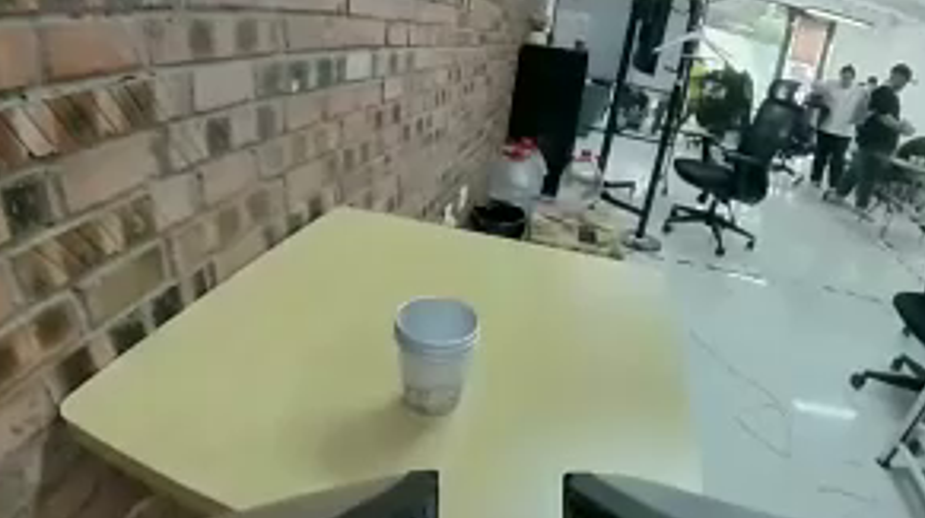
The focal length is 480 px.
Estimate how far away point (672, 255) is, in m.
2.764
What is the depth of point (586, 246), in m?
1.988
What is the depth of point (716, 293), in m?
2.390
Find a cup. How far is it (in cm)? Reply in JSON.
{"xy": [427, 351], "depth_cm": 39.4}
